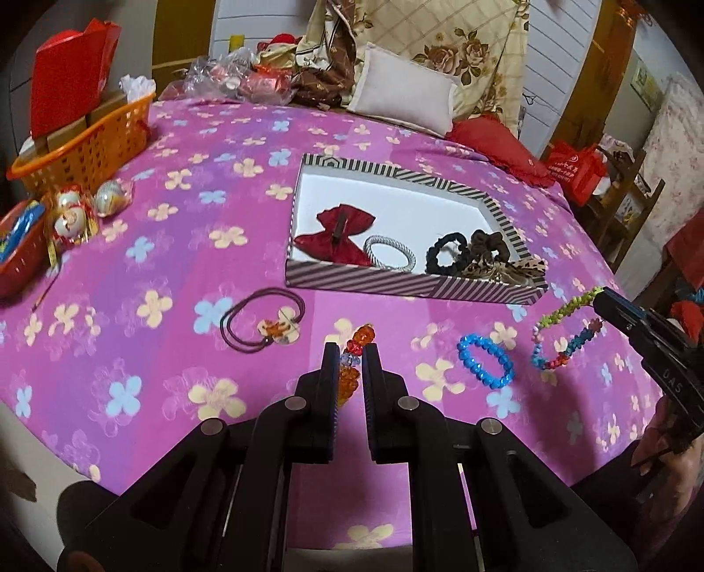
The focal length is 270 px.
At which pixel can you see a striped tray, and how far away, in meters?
(396, 284), 0.258 meters

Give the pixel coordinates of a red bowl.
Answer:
(22, 260)

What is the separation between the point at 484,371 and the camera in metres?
0.23

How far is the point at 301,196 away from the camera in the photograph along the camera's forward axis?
1.142ft

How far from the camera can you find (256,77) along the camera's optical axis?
2.255ft

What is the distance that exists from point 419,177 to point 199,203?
336 millimetres

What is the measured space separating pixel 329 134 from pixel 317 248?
0.41m

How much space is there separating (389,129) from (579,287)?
60.2cm

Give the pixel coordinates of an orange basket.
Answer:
(84, 150)

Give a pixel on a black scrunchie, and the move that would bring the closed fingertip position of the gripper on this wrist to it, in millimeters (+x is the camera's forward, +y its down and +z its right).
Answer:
(449, 253), offset (210, -80, 134)

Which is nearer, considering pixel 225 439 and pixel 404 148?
pixel 225 439

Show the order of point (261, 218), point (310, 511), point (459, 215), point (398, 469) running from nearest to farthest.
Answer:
point (310, 511), point (398, 469), point (261, 218), point (459, 215)

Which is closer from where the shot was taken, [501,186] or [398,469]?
[398,469]

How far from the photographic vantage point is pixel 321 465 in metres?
0.16

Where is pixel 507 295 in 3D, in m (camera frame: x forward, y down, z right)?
(0.289, 0.009, 0.194)

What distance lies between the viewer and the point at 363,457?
17.1 centimetres

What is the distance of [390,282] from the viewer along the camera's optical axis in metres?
0.26

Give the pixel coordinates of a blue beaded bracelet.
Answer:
[486,361]

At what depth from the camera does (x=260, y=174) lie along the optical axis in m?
0.37

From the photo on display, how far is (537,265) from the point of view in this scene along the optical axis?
11.29 inches

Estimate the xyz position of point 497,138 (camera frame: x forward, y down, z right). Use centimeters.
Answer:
(75.3, -53.5, 53.4)

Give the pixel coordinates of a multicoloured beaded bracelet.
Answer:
(563, 330)

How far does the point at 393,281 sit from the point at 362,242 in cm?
8.1
